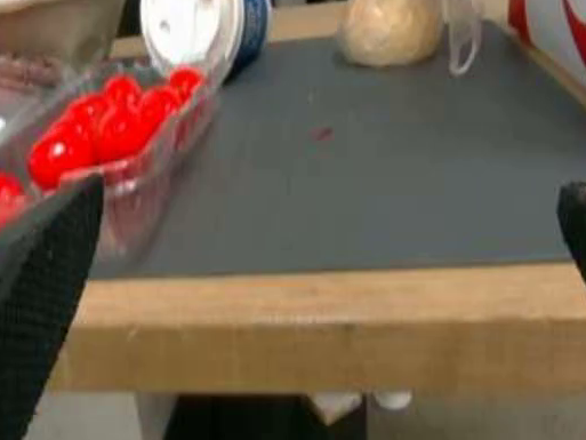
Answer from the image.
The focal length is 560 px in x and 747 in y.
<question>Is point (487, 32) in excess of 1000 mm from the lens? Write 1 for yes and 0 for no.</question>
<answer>0</answer>
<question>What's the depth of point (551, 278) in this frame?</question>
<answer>roughly 18.0 cm</answer>
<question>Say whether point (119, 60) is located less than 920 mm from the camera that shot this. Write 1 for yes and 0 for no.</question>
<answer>1</answer>
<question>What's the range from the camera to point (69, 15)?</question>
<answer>roughly 47.8 cm</answer>
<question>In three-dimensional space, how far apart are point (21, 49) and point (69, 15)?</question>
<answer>roughly 5.4 cm</answer>
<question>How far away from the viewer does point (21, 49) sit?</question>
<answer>roughly 49.0 cm</answer>
